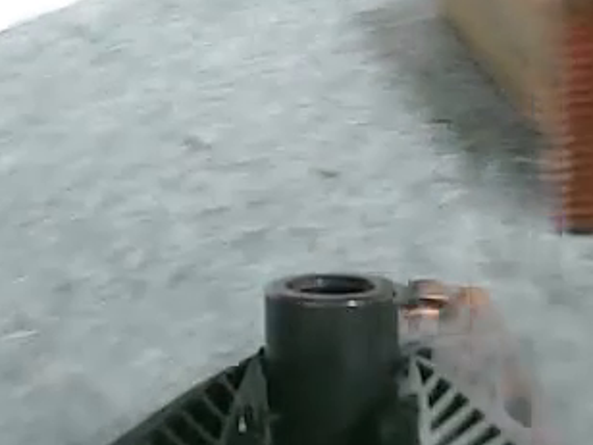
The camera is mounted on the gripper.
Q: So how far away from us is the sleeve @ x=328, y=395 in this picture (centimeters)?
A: Around 12.4 cm.
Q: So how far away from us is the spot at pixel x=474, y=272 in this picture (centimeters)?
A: Around 26.1 cm.
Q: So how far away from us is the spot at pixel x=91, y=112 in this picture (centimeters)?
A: Around 37.3 cm.
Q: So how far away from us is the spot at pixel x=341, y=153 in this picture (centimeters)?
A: Around 31.8 cm.
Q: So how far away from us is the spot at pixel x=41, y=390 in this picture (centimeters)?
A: Around 26.3 cm.
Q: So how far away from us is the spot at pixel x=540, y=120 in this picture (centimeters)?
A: Around 30.3 cm.
